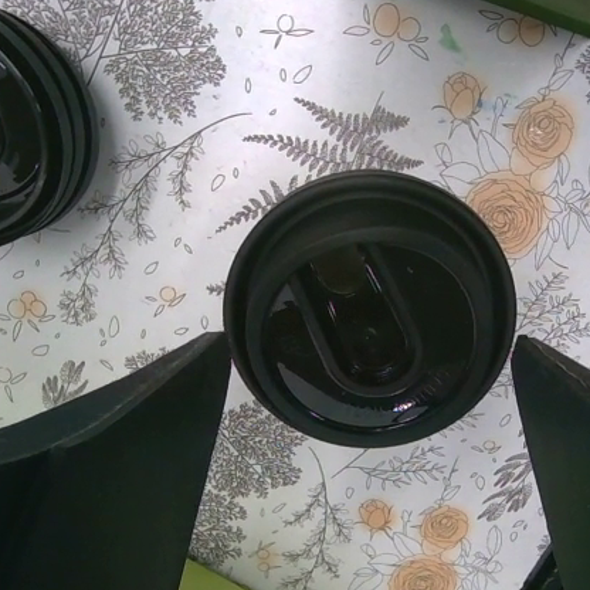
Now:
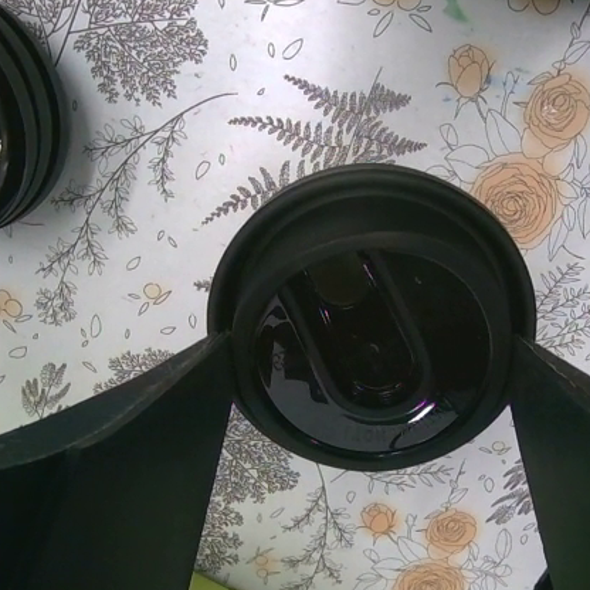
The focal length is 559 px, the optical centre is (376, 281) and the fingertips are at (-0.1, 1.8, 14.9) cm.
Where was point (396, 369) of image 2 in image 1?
[391, 351]
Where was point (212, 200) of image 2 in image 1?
[225, 210]
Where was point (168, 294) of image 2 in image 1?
[182, 297]
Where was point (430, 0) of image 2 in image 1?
[427, 32]
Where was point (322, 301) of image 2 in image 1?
[326, 290]
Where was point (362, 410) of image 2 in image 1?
[361, 388]
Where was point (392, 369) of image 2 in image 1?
[387, 351]
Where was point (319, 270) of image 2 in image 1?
[324, 262]
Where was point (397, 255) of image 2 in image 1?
[393, 249]
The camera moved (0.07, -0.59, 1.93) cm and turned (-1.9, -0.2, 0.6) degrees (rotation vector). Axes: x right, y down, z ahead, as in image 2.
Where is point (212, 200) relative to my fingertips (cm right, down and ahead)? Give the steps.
Match in image 1: (225, 210)
Lens distortion: small
Without the rotation = (225, 210) rotated by (1.9, 0.2, -0.6) degrees = (226, 193)
Shift in x = 226 - 212 = 14 px
Pixels from centre = 226 - 376 = -150 px
Depth = (focal length * move right - pixels from centre * move ahead) / shift = (559 * 0.07 - (-150) * 1.93) / 14 = (39.13 - (-289.5)) / 14 = 328.63 / 14 = 23.5 cm
Right of the camera = (x - centre x) * depth / focal length = (212 - 376) * 23.5 / 559 = -6.9 cm
Down from the camera = (y - centre y) * depth / focal length = (200 - 281) * 23.5 / 559 = -3.4 cm
Offset = (right, down, depth) - fingertips = (-6.9, -3.4, 23.5) - (-0.1, 1.8, 14.9) = (-6.8, -5.2, 8.6) cm
If I closed now, would that point be between the fingertips? no
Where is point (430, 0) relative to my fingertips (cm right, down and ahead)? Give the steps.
Match in image 1: (427, 32)
Lens distortion: small
Without the rotation = (427, 32) rotated by (1.9, 0.2, -0.6) degrees = (427, 9)
Shift in y = 9 - 0 = 9 px, too small to triangulate
Estimated depth: about 20.8 cm
Right of the camera = (x - centre x) * depth / focal length = (430 - 376) * 20.8 / 559 = 2.0 cm
Down from the camera = (y - centre y) * depth / focal length = (0 - 281) * 20.8 / 559 = -10.5 cm
Offset = (right, down, depth) - fingertips = (2.0, -10.5, 20.8) - (-0.1, 1.8, 14.9) = (2.1, -12.3, 5.9) cm
If I closed now, would that point be between the fingertips? no
